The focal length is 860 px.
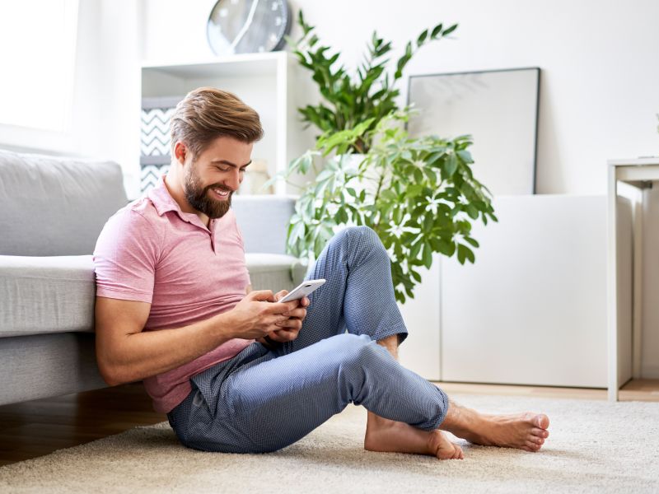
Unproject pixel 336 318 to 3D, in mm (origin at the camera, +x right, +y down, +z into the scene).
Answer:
(15, 154, 1864)

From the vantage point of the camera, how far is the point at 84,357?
6.03 ft

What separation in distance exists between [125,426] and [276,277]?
66 cm

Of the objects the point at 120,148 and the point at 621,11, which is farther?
the point at 120,148

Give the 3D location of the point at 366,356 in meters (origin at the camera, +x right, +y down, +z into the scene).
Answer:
(0.07, 0.20, 1.60)

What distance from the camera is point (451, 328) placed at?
3.09 m

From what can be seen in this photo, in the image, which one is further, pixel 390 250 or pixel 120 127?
pixel 120 127

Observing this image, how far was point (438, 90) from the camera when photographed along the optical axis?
11.2 ft

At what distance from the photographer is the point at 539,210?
2979mm

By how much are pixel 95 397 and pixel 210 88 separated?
1320 millimetres

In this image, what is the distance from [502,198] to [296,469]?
5.35 ft

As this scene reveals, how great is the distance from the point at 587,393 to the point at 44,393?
6.06ft

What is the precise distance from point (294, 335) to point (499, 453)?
49 centimetres

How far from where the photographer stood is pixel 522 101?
3298mm

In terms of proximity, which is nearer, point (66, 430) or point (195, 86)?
point (66, 430)

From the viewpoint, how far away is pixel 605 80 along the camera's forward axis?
3.23m

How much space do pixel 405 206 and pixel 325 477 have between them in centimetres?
123

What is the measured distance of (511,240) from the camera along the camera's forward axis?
119 inches

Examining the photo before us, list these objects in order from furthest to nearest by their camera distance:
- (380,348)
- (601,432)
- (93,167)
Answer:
1. (93,167)
2. (601,432)
3. (380,348)

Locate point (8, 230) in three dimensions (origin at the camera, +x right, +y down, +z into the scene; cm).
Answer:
(-86, -5, 229)

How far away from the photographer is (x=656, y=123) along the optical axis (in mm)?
3162

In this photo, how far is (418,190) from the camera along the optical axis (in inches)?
103

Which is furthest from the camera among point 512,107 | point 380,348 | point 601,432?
point 512,107
